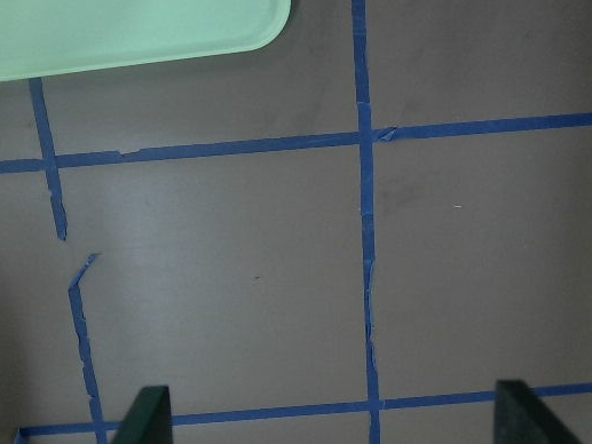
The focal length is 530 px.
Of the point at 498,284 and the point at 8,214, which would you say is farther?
the point at 498,284

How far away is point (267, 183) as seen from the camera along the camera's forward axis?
41.5 centimetres

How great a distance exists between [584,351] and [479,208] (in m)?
0.168

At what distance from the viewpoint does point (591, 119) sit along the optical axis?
41.0cm

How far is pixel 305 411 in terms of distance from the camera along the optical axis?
47.7 centimetres

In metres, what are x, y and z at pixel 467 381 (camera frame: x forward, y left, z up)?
(0.474, -0.151, -0.140)

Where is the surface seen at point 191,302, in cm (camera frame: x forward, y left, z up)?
(44.2, 8.6, -6.7)

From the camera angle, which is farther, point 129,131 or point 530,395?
point 129,131

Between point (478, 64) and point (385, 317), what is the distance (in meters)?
0.215

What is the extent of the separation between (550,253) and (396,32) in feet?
0.723

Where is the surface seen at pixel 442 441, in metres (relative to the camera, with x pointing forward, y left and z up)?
(0.491, -0.133, -0.199)

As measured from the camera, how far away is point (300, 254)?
0.433m

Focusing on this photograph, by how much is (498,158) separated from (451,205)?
5.1 cm

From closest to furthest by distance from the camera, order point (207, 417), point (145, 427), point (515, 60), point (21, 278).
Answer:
point (145, 427), point (515, 60), point (21, 278), point (207, 417)

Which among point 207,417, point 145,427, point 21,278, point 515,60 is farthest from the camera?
point 207,417

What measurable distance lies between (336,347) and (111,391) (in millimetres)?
198

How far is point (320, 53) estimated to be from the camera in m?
0.387

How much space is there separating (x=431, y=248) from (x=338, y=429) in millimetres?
186

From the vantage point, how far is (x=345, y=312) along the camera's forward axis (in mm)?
450

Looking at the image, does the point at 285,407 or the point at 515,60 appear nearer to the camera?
the point at 515,60

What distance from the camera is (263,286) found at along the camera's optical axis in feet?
1.444

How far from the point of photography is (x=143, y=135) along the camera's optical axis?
1.312ft

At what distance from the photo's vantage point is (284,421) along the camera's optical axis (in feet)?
1.571
